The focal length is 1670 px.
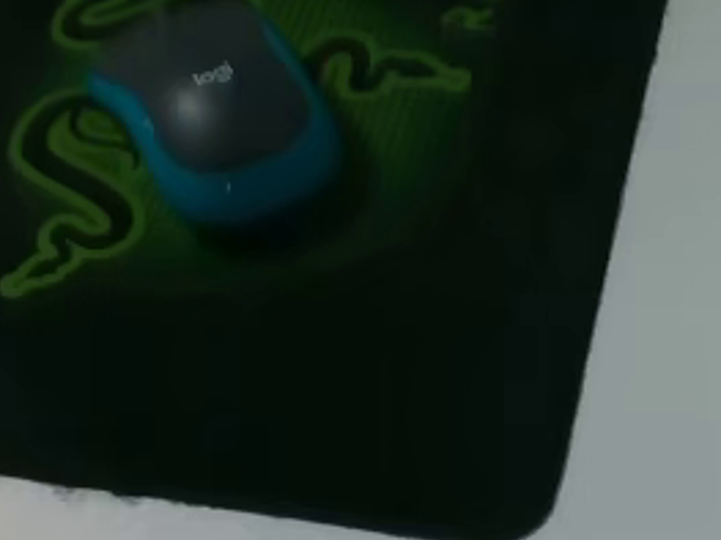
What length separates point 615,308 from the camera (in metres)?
0.453

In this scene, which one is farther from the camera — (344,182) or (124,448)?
(344,182)

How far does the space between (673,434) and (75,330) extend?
0.169 m

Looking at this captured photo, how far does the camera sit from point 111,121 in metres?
0.526

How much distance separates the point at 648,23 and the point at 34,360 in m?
0.213

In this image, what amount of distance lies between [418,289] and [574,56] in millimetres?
100

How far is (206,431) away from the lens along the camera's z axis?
1.466 feet

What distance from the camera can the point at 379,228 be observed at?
18.99 inches

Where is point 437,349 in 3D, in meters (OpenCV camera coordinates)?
(0.021, 0.022, 0.452)

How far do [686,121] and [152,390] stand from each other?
0.175 m

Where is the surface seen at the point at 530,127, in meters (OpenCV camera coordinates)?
(0.051, -0.043, 0.499)

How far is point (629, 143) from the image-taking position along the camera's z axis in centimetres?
49.0

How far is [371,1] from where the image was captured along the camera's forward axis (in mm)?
544

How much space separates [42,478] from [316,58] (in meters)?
0.163

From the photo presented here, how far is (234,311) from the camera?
0.470m

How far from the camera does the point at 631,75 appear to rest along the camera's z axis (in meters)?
0.507

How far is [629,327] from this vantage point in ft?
1.472

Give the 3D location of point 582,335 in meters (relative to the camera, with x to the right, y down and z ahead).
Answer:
(0.060, 0.018, 0.448)

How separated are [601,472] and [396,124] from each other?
13.8 centimetres

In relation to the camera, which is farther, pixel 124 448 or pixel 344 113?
pixel 344 113

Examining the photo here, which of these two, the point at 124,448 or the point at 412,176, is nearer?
the point at 124,448
